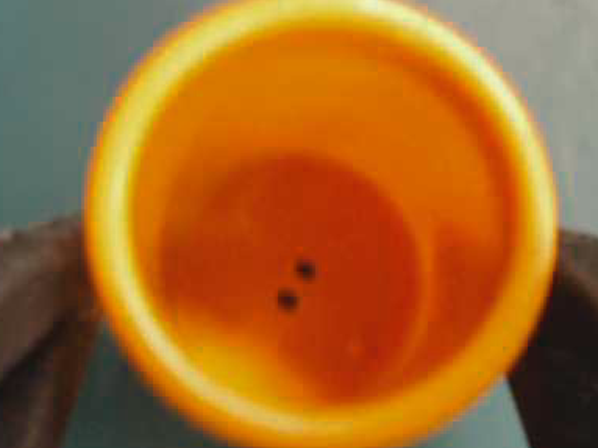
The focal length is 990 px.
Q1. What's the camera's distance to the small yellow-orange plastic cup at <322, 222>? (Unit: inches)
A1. 7.1

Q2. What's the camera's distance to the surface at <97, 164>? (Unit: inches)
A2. 4.6

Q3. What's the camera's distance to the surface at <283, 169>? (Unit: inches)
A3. 7.1

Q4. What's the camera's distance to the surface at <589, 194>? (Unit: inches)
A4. 7.5

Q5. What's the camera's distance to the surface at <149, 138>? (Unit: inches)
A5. 4.9

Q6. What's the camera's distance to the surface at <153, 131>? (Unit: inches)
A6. 4.9

